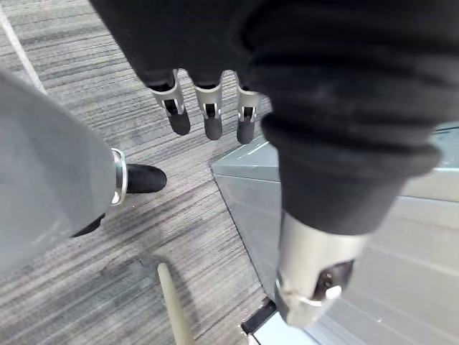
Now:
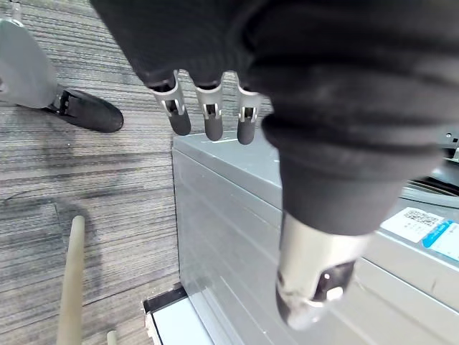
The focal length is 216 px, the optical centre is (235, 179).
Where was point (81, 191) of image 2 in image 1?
[156, 241]
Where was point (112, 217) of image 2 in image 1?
[187, 255]
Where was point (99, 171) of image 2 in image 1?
[163, 219]
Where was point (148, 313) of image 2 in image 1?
[249, 335]
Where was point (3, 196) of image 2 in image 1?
[99, 268]
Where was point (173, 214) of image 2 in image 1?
[236, 234]
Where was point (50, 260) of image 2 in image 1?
[151, 310]
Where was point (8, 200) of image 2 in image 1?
[103, 270]
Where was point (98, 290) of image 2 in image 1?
[198, 325]
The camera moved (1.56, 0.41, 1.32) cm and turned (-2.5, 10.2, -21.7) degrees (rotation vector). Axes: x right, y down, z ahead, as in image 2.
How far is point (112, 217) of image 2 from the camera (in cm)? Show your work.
In image 1: (187, 255)
Lens distortion: small
With the camera's turn undone = (187, 255) rotated by (2.5, -10.2, 21.7) degrees = (121, 218)
Shift in x = 121 - 112 = 9 px, too small to triangulate
Depth by eye ≈ 55.4 cm
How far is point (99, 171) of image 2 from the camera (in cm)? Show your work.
In image 1: (163, 219)
Lens distortion: small
With the camera's turn undone = (163, 219) rotated by (2.5, -10.2, 21.7) degrees = (109, 173)
Shift in x = 109 - 99 = 10 px
Pixels from centre = 109 - 235 = -126 px
Depth = (focal length · move right - pixels from centre · move ahead) / shift = (216 · 1.56 - (-126) · 1.32) / 10 = (336.96 - (-166.32)) / 10 = 503.28 / 10 = 50.3 cm
